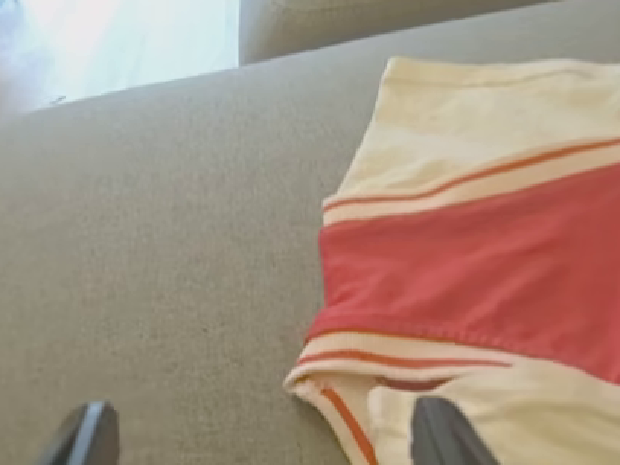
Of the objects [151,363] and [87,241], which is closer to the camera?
[151,363]

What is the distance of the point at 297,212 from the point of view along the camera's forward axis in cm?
29.8

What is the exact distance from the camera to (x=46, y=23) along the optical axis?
1934mm

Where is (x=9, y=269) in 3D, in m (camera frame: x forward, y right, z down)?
(0.305, -0.125, 0.015)

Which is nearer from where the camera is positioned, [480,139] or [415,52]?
[480,139]

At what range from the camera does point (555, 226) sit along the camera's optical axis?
0.834 feet

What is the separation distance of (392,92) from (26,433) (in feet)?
0.754

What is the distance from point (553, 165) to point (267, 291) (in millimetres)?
112

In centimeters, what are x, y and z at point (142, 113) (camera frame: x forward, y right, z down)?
(42.0, -9.2, -6.4)

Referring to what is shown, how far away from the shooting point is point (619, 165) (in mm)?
275

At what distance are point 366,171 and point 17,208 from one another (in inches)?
6.64

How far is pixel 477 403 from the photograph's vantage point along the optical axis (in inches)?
7.50

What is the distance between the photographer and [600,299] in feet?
0.739

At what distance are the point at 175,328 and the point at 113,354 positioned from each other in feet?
0.075

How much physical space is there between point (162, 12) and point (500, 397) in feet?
5.938

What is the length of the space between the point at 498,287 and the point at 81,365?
0.455 feet

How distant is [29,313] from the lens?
27.5cm

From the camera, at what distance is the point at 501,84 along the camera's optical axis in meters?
0.357

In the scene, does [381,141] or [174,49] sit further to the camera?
[174,49]

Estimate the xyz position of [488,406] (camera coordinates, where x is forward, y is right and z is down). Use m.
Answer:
(0.189, 0.046, 0.044)

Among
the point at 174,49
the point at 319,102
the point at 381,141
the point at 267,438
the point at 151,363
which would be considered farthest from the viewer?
the point at 174,49

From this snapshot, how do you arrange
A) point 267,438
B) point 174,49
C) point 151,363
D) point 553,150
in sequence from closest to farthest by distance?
point 267,438 < point 151,363 < point 553,150 < point 174,49

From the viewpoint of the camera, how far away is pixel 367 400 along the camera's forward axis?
20.7cm
